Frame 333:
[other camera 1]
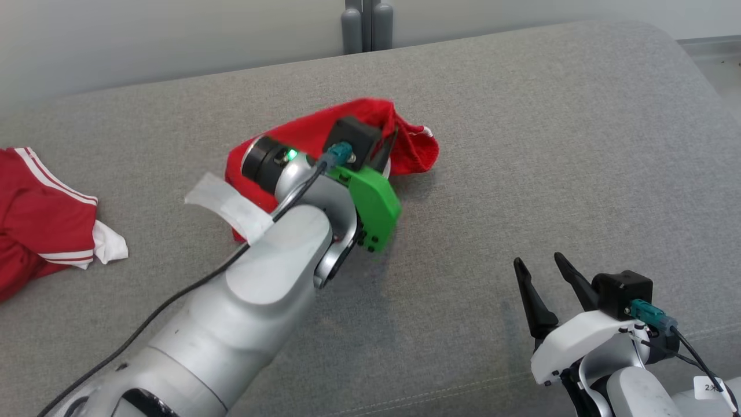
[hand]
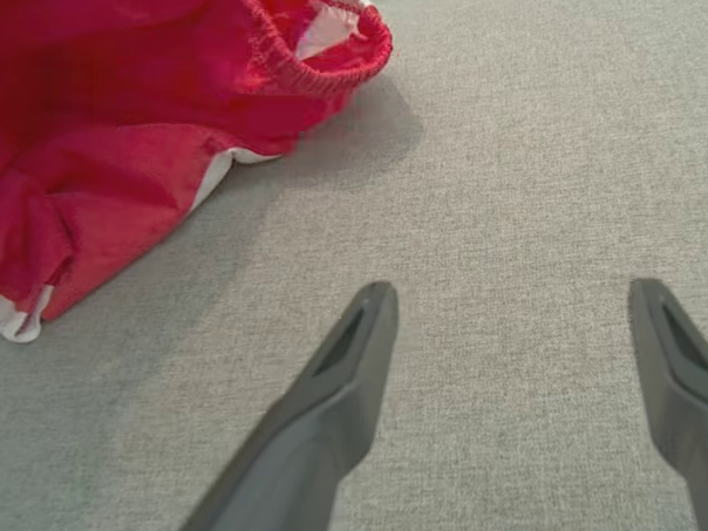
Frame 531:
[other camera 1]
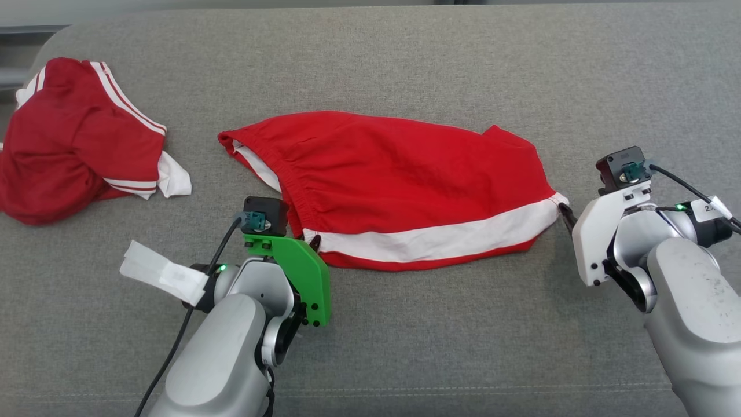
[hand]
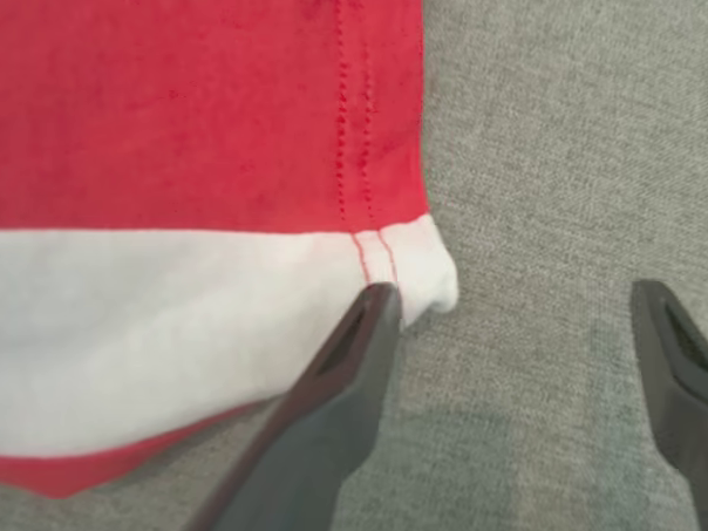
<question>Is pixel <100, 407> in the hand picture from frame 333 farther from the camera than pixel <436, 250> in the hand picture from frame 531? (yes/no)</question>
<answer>yes</answer>
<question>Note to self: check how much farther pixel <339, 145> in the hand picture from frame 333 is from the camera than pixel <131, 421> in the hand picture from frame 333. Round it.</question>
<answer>approx. 7 cm</answer>
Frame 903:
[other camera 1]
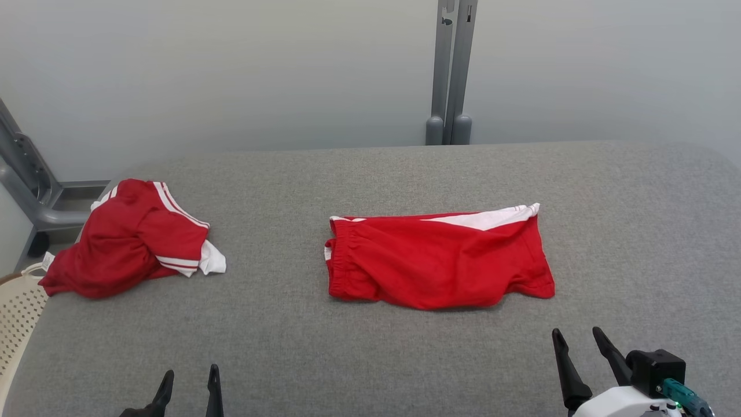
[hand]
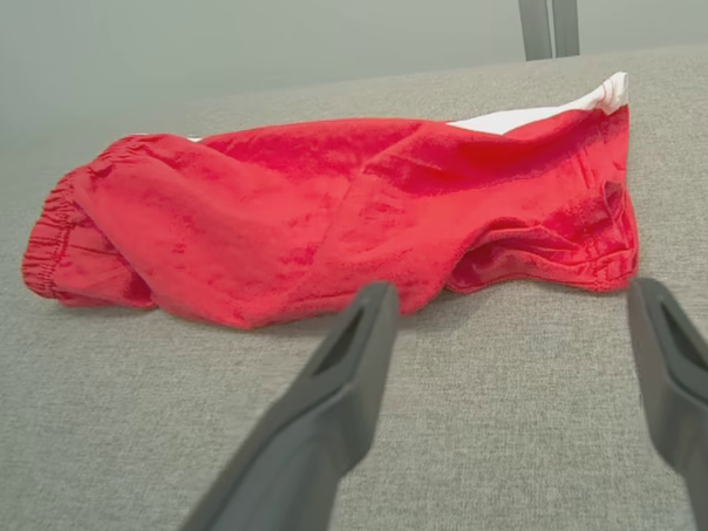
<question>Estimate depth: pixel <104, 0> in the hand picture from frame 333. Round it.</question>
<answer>approx. 23 cm</answer>
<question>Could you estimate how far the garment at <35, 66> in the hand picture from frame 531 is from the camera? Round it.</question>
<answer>approx. 10 cm</answer>
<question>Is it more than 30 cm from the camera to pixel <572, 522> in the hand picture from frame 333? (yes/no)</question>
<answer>no</answer>
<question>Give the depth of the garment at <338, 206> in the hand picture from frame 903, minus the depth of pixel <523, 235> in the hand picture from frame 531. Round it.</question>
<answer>15 cm</answer>
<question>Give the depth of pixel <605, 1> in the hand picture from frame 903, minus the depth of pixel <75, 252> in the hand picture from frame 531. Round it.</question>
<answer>58 cm</answer>
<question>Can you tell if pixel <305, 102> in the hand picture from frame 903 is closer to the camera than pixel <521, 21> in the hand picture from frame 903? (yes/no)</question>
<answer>yes</answer>
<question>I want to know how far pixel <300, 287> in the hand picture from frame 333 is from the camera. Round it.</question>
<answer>approx. 25 cm</answer>
